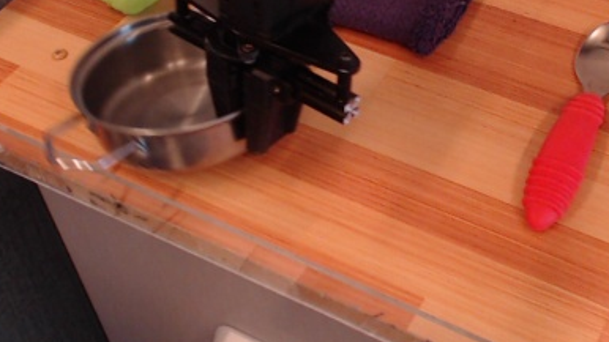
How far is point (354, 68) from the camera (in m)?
0.384
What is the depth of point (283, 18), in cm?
39.5
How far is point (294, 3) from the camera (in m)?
0.398
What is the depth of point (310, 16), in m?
0.408
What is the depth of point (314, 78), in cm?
40.4
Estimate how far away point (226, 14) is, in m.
0.400
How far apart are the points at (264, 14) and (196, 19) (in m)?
0.058
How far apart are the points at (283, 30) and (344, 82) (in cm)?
3.5
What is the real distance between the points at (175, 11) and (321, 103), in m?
0.087
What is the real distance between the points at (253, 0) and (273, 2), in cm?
0.8
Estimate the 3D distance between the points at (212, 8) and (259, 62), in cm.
3.0
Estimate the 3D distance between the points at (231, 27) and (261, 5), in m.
0.022
